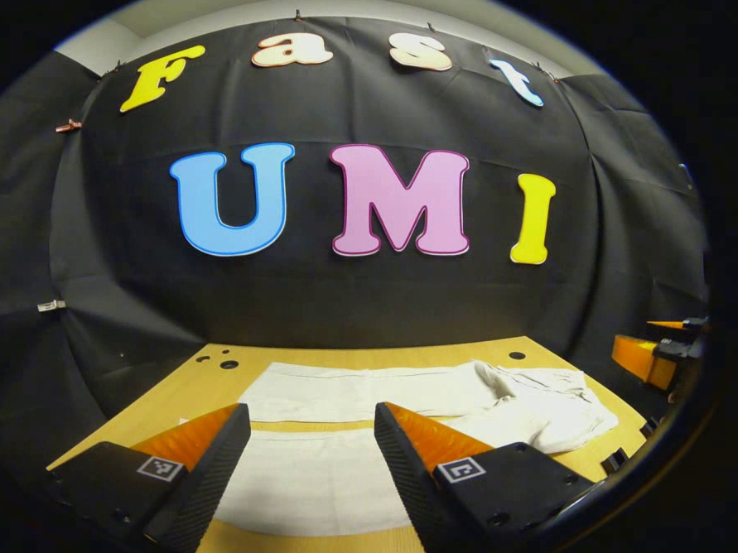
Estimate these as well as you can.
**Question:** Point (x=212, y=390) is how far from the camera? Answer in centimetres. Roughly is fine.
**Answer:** The camera is 47 cm from point (x=212, y=390).

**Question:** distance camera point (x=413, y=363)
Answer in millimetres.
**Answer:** Roughly 646 mm.

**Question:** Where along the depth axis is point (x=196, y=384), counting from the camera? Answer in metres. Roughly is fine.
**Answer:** 0.48 m, roughly.

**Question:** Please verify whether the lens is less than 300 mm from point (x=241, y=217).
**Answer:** Nope.

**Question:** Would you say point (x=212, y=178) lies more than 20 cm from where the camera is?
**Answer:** Yep.

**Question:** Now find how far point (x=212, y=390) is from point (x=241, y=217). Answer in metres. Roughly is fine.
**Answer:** I'd say 0.46 m.

